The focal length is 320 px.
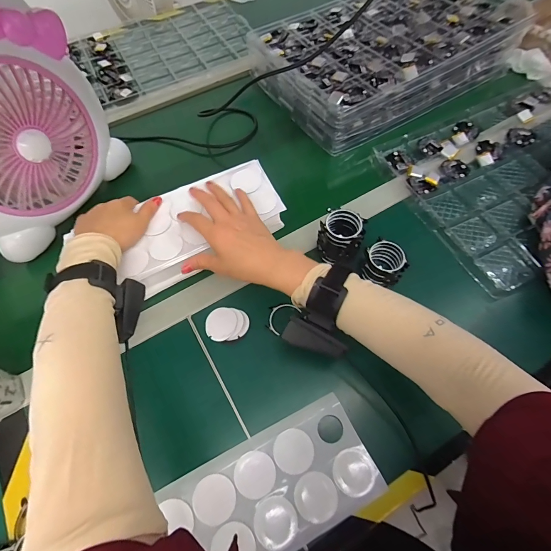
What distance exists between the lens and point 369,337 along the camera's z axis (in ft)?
1.085

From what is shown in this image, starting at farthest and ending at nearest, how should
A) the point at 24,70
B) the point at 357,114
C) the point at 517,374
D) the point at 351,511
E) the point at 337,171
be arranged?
1. the point at 337,171
2. the point at 357,114
3. the point at 24,70
4. the point at 351,511
5. the point at 517,374

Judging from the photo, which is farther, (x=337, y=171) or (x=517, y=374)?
(x=337, y=171)

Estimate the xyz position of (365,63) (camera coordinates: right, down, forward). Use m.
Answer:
(0.161, -0.378, 0.574)

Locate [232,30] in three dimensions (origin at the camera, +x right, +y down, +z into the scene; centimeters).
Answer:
(-10.1, -56.9, 75.0)

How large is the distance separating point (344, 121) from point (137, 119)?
1.353 feet

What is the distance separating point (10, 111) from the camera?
0.390 m

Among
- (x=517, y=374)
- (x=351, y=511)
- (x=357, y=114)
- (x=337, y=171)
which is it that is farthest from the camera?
(x=337, y=171)

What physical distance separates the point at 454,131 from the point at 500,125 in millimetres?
82

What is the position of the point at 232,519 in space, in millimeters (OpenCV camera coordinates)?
(-43, 244, 323)

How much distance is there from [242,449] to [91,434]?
18.2 centimetres

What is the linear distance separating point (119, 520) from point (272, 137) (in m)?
0.697

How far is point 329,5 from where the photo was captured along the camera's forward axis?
2.227ft

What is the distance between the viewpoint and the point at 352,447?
1.140ft

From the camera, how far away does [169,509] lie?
0.322 meters

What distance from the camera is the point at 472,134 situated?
1.857 feet

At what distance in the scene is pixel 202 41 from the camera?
2.412ft

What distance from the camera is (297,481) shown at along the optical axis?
33.7 cm

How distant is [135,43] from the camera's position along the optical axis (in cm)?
73.6

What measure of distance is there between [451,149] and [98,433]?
0.601 metres

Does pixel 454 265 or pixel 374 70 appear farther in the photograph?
pixel 374 70

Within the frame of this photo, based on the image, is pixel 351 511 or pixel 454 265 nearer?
pixel 351 511

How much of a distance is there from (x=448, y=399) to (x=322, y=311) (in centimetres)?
13.8
